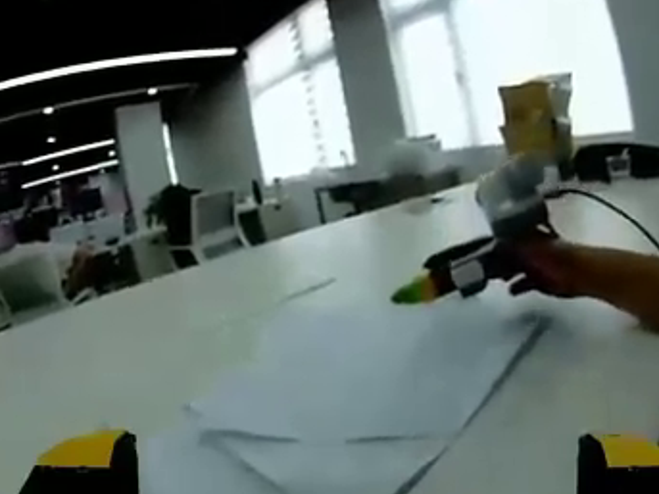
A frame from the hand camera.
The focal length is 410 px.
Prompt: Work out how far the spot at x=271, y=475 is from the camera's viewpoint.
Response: 0.25 meters

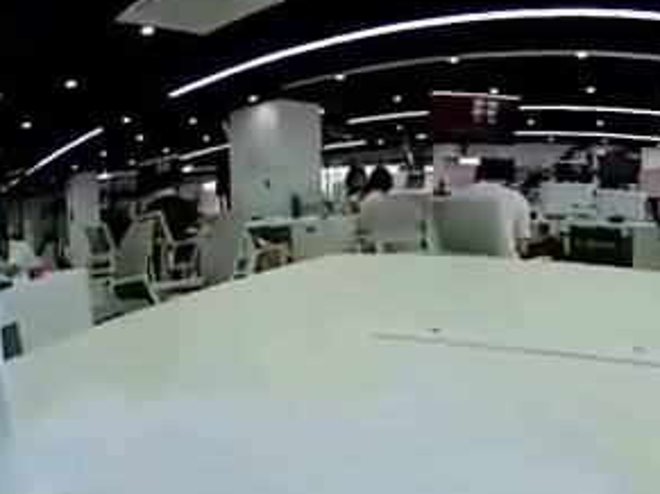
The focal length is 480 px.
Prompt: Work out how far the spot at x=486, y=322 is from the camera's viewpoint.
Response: 0.48 meters

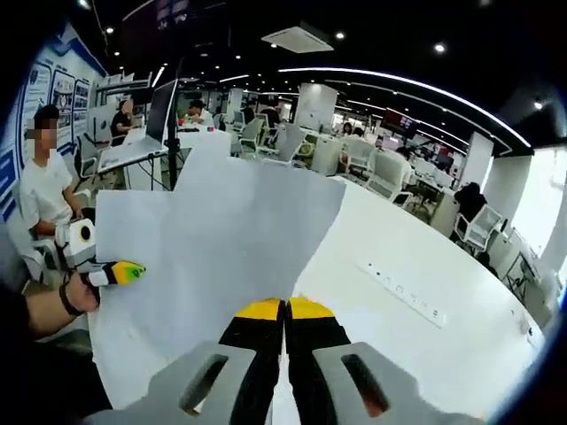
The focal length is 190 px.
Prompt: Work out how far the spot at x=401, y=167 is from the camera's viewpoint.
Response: 1.76 meters

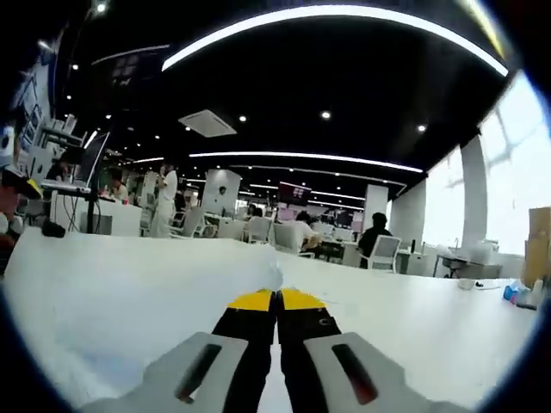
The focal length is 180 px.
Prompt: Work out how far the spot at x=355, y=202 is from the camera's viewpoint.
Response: 5.56 meters

